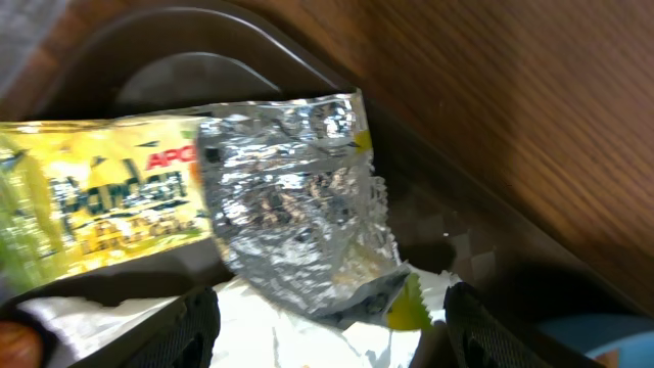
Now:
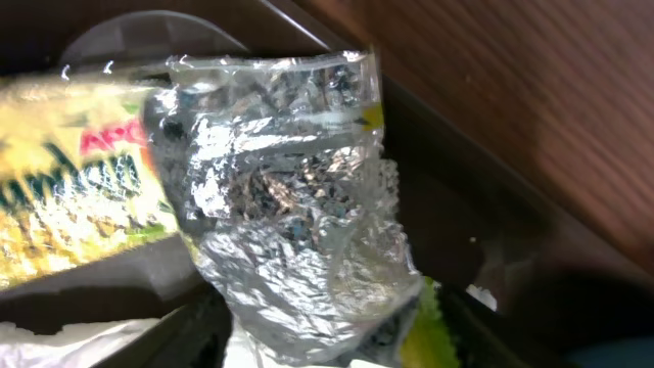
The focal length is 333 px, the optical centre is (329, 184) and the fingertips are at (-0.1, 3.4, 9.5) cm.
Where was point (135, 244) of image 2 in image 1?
[177, 243]
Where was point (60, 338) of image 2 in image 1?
[122, 310]
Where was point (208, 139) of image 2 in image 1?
[237, 162]
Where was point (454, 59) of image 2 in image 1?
[430, 90]
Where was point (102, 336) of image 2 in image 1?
[153, 309]
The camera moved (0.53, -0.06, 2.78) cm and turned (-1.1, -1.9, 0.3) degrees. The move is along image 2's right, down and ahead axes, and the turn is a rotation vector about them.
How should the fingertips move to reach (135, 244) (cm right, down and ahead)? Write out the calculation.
In image 1: (177, 243)
Lens distortion: small
Without the rotation = (177, 243) rotated by (1.1, 1.9, -0.3) degrees = (191, 236)
Disparity in x = 191 - 135 = 56 px
Pixels from centre = 191 - 329 = -138 px
Depth = (focal length * move right - pixels from centre * move ahead) / disparity = (333 * 0.53 - (-138) * 2.78) / 56 = (176.49 - (-383.64)) / 56 = 560.13 / 56 = 10.0 cm
Right of the camera = (x - centre x) * depth / focal length = (135 - 329) * 10.0 / 333 = -5.8 cm
Down from the camera = (y - centre y) * depth / focal length = (244 - 184) * 10.0 / 333 = 1.8 cm
From the fingertips = (right, down, depth) - fingertips = (-5.8, 1.8, 10.0) - (-0.1, 3.4, 9.5) = (-5.7, -1.6, 0.5) cm
Would closing now pinch that exact spot? no
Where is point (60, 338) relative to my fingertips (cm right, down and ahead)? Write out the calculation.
In image 1: (122, 310)
Lens distortion: small
Without the rotation = (122, 310) rotated by (1.1, 1.9, -0.3) degrees = (139, 301)
Disparity in x = 139 - 60 = 79 px
Pixels from centre = 139 - 329 = -190 px
Depth = (focal length * move right - pixels from centre * move ahead) / disparity = (333 * 0.53 - (-190) * 2.78) / 79 = (176.49 - (-528.2)) / 79 = 704.69 / 79 = 8.9 cm
Right of the camera = (x - centre x) * depth / focal length = (60 - 329) * 8.9 / 333 = -7.2 cm
Down from the camera = (y - centre y) * depth / focal length = (338 - 184) * 8.9 / 333 = 4.1 cm
From the fingertips = (right, down, depth) - fingertips = (-7.2, 4.1, 8.9) - (-0.1, 3.4, 9.5) = (-7.1, 0.7, -0.6) cm
Would closing now pinch that exact spot? no
